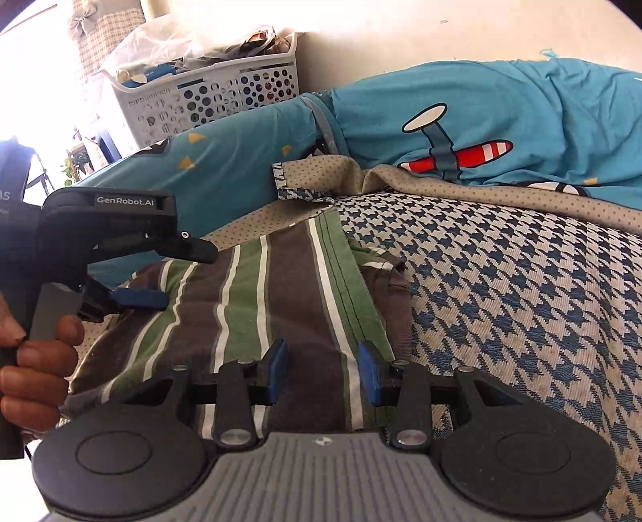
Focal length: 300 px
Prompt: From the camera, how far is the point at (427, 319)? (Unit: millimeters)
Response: I'd say 188 millimeters.

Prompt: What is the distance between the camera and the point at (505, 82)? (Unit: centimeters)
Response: The depth is 24.9 centimeters.

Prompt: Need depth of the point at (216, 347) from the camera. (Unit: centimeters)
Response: It's roughly 17.5 centimeters from the lens.

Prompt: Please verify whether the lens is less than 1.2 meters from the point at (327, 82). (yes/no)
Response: Yes

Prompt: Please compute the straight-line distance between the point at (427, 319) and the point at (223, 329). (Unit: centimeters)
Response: 13.4 centimeters

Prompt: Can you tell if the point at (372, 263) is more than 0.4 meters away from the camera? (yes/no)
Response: No

